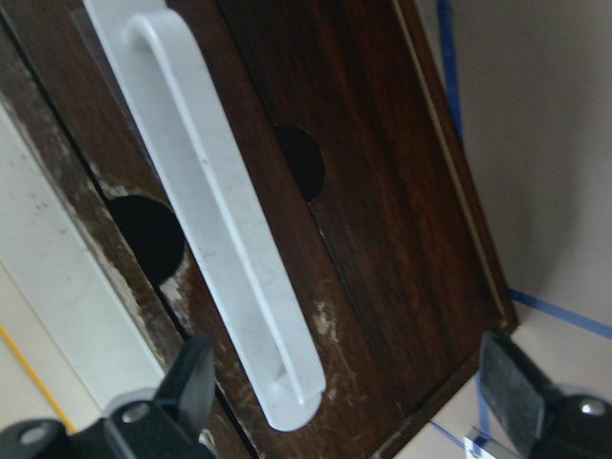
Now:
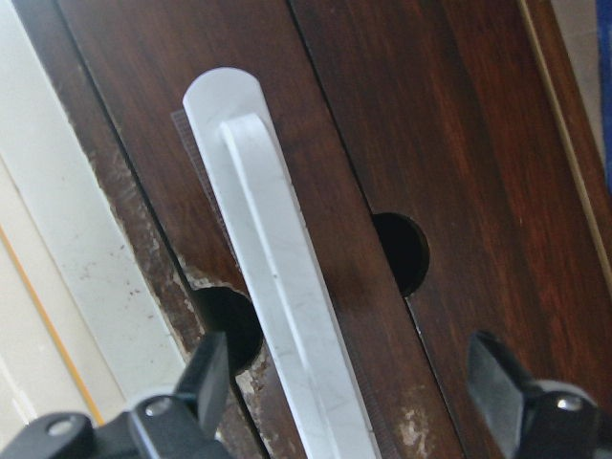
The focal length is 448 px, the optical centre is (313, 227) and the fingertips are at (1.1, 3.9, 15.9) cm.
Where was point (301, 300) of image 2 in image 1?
[230, 183]
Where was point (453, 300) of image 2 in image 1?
[346, 204]
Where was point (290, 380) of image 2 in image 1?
[216, 280]
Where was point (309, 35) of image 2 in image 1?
out of view
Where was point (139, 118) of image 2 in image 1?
[34, 14]
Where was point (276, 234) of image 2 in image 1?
[201, 120]
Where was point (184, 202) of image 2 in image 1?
[91, 106]
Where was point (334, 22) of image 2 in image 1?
out of view
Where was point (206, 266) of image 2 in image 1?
[120, 173]
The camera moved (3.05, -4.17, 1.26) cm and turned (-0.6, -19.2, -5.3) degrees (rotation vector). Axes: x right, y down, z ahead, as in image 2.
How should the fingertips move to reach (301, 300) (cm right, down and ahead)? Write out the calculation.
Match in image 1: (230, 183)
Lens distortion: small
Without the rotation = (230, 183) rotated by (0.6, 19.2, 5.3) degrees = (386, 178)
Parallax in y = 178 - 300 = -122 px
Pixels from centre = 178 - 227 = -49 px
Depth = (focal length × move down - pixels from centre × move ahead) / parallax = (448 × (-4.17) - (-49) × 1.26) / (-122) = (-1868.16 - (-61.74)) / (-122) = -1806.42 / (-122) = 14.8 cm
Right of the camera = (x - centre x) × depth / focal length = (301 - 313) × 14.8 / 448 = -0.4 cm
Down from the camera = (y - centre y) × depth / focal length = (300 - 227) × 14.8 / 448 = 2.4 cm
From the fingertips = (right, down, depth) - fingertips = (-0.4, 2.4, 14.8) - (1.1, 3.9, 15.9) = (-1.5, -1.5, -1.1) cm
Is that point where the fingertips would close? maybe
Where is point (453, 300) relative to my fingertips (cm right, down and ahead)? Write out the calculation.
Match in image 1: (346, 204)
Lens distortion: small
Without the rotation = (346, 204) rotated by (0.6, 19.2, 5.3) degrees = (509, 208)
Parallax in y = 208 - 300 = -92 px
Pixels from centre = 208 - 227 = -19 px
Depth = (focal length × move down - pixels from centre × move ahead) / parallax = (448 × (-4.17) - (-19) × 1.26) / (-92) = (-1868.16 - (-23.94)) / (-92) = -1844.22 / (-92) = 20.0 cm
Right of the camera = (x - centre x) × depth / focal length = (453 - 313) × 20.0 / 448 = 6.2 cm
Down from the camera = (y - centre y) × depth / focal length = (300 - 227) × 20.0 / 448 = 3.3 cm
From the fingertips = (right, down, depth) - fingertips = (6.2, 3.3, 20.0) - (1.1, 3.9, 15.9) = (5.1, -0.6, 4.1) cm
Is that point where the fingertips would close? no
